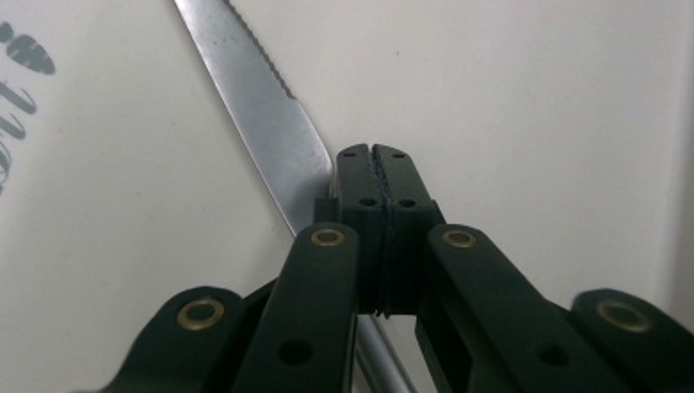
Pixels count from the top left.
camera range to the knife at pixel (x=260, y=114) - 11 cm
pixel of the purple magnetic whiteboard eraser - Not in this picture
the surface at (x=88, y=347) distance from viewpoint - 10 cm
